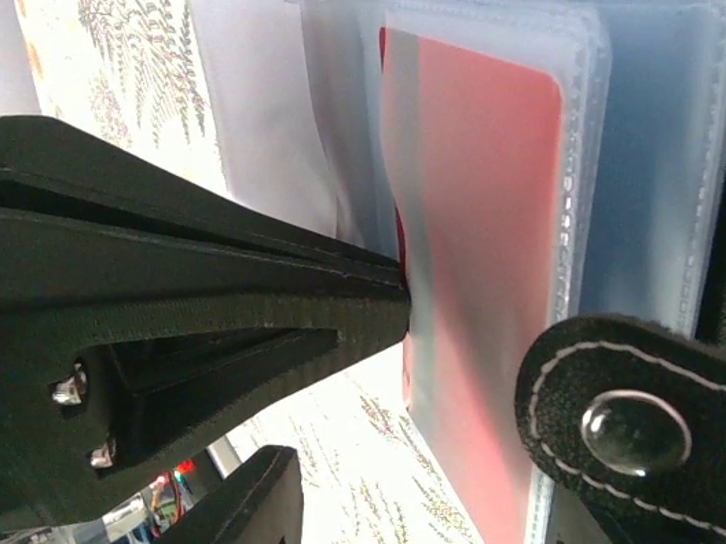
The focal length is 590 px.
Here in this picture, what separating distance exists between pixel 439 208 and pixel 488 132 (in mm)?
22

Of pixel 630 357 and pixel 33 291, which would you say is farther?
pixel 33 291

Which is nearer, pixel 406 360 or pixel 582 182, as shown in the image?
pixel 582 182

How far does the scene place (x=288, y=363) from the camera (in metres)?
0.124

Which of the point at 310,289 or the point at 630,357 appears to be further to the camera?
the point at 310,289

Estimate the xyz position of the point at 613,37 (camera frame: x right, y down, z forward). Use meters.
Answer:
(0.030, -0.028, 0.067)

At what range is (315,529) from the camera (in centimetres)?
25.4

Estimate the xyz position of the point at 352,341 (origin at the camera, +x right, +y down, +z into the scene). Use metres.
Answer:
(-0.002, 0.014, 0.122)

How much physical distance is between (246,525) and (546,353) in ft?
0.133

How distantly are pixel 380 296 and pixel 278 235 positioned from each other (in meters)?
0.023

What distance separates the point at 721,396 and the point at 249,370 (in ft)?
0.303

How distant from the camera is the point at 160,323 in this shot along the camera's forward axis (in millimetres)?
98

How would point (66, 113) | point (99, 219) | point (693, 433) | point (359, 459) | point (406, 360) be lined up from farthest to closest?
1. point (66, 113)
2. point (359, 459)
3. point (406, 360)
4. point (99, 219)
5. point (693, 433)

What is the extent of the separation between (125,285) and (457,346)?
58mm

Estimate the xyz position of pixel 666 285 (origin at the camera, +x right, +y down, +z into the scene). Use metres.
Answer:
(0.040, 0.002, 0.074)

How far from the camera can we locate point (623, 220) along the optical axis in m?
0.075

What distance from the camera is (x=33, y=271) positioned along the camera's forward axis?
90 millimetres

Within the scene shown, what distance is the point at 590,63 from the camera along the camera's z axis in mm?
65

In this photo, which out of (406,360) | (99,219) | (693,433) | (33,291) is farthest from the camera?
(406,360)

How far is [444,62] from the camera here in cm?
8.7

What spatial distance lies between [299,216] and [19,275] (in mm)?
79

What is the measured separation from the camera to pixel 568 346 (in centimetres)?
6.3

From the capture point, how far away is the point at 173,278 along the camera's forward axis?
9.8 centimetres
